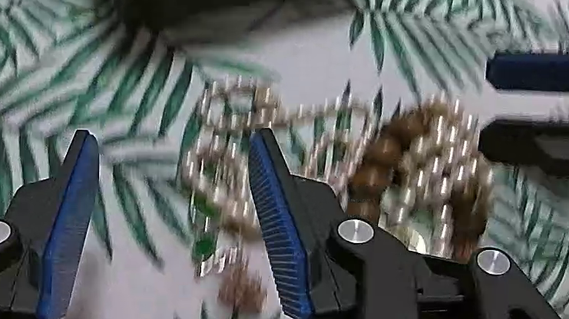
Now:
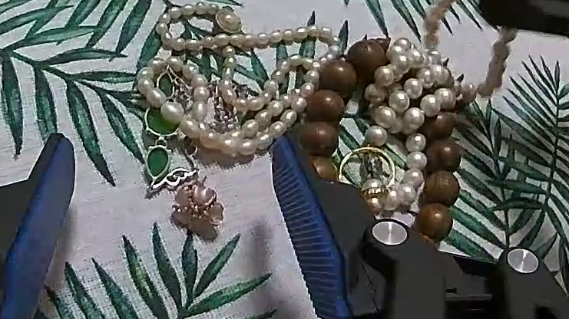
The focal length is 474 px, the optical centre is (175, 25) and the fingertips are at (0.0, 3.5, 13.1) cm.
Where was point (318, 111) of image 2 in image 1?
[361, 192]
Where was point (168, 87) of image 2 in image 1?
[211, 170]
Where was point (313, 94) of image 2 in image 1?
[357, 175]
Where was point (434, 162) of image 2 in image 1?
[460, 230]
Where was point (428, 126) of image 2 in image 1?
[456, 195]
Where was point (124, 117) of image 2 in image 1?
[169, 203]
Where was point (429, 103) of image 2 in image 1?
[459, 173]
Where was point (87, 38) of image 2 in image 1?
[130, 122]
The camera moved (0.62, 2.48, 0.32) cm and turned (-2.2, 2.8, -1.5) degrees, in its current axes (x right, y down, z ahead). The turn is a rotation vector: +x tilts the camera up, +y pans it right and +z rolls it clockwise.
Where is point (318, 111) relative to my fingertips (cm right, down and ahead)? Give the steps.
In image 1: (361, 192)
Lens distortion: too large to triangulate
Depth by eye ≈ 15.6 cm
Right of the camera ≈ 4.9 cm
Down from the camera ≈ 3.0 cm
From the fingertips = (right, down, depth) - fingertips = (4.9, 3.0, 15.6) - (0.0, 3.5, 13.1) = (4.9, -0.5, 2.5) cm
If I closed now, would that point be between the fingertips? no
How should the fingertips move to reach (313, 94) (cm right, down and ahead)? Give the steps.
In image 1: (357, 175)
Lens distortion: too large to triangulate
Depth by eye ≈ 16.1 cm
Right of the camera ≈ 4.9 cm
Down from the camera ≈ 2.5 cm
From the fingertips = (right, down, depth) - fingertips = (4.9, 2.5, 16.1) - (0.0, 3.5, 13.1) = (4.9, -1.0, 3.0) cm
If I closed now, would that point be between the fingertips? no
